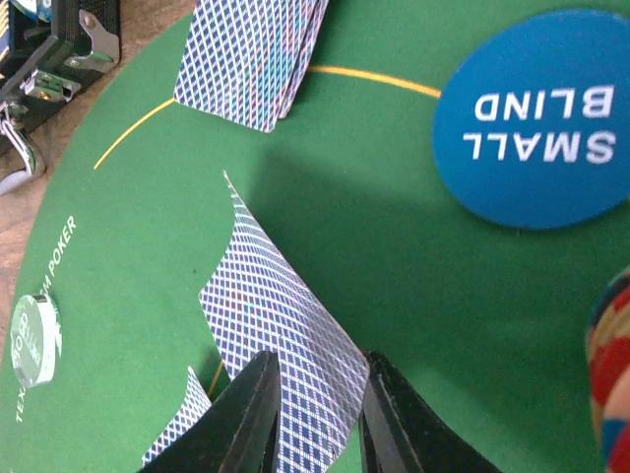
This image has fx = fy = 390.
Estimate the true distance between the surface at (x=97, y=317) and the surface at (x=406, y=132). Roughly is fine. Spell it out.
Nineteen centimetres.
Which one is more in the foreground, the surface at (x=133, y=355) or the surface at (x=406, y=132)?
The surface at (x=406, y=132).
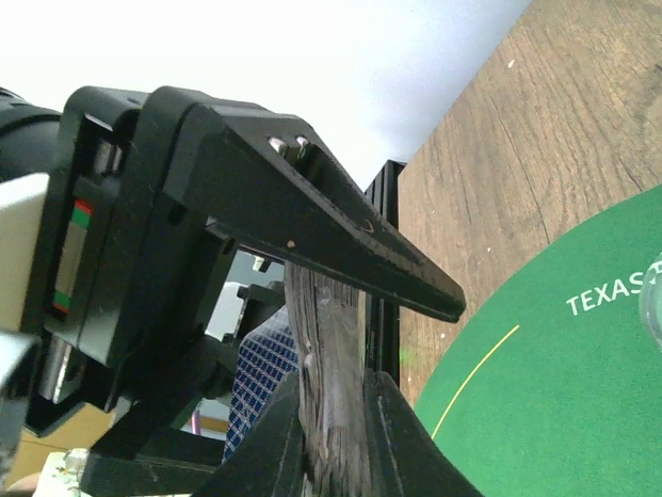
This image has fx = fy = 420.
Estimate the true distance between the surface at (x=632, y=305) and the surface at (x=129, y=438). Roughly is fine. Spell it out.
Twenty-two centimetres.
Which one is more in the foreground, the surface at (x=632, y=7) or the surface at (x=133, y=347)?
The surface at (x=133, y=347).
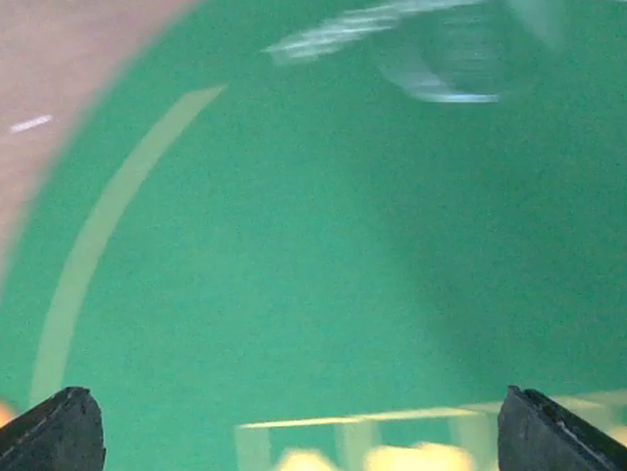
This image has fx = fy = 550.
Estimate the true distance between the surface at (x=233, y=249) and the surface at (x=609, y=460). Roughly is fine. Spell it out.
Eighteen centimetres.
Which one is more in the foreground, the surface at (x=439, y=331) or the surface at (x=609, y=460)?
The surface at (x=609, y=460).
